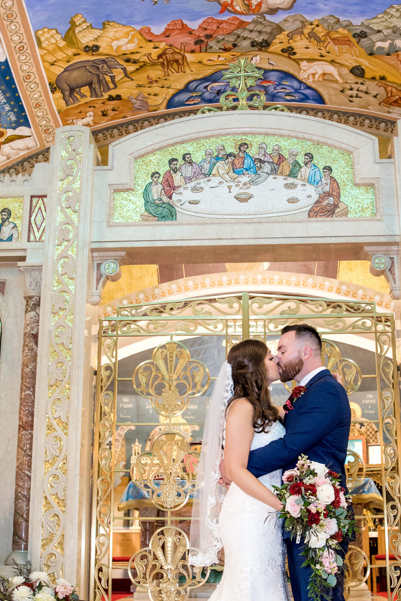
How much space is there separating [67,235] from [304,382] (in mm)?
4280

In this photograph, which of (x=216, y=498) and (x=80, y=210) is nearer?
(x=216, y=498)

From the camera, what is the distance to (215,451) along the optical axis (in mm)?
4838

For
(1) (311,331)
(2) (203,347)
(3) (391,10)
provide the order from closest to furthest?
(1) (311,331), (3) (391,10), (2) (203,347)

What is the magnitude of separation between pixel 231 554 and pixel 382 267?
4.47m

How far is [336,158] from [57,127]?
681 cm

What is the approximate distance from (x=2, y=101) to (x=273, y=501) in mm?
10020

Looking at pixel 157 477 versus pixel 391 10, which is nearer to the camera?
pixel 157 477

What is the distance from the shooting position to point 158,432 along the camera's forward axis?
25.9 feet

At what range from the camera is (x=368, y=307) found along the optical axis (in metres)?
8.04

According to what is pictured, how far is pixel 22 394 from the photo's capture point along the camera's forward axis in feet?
27.8

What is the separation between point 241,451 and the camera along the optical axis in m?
4.49

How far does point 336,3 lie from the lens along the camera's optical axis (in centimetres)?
1147

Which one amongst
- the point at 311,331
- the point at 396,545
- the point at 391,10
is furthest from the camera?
the point at 391,10

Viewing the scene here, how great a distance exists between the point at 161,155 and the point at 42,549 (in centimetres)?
420

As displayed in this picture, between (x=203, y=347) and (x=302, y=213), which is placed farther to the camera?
(x=203, y=347)

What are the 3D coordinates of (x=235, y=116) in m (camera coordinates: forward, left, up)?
(8.51, -0.38, 1.96)

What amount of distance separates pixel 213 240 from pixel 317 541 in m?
4.35

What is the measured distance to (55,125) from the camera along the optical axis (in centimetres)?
1353

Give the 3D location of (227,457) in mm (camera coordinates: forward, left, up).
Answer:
(4515, -159, -914)

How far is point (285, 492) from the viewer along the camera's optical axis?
4.46 metres

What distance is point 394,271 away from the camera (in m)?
8.24

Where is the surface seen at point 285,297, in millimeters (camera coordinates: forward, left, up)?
(8103, -880, 28)
